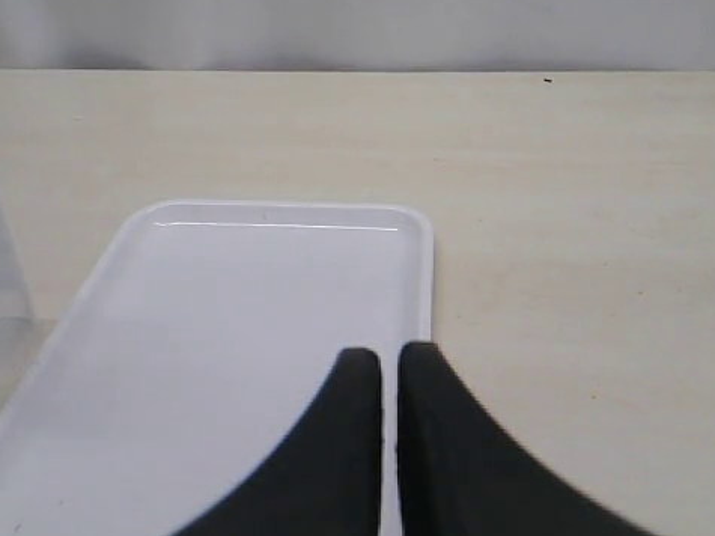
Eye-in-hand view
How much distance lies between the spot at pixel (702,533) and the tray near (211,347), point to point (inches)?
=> approximately 9.4 inches
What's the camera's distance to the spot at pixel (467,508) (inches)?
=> approximately 2.8 inches
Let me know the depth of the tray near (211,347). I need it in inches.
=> approximately 15.4 inches
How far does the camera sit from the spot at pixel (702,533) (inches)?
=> approximately 11.7 inches
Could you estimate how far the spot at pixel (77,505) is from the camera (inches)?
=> approximately 12.5 inches
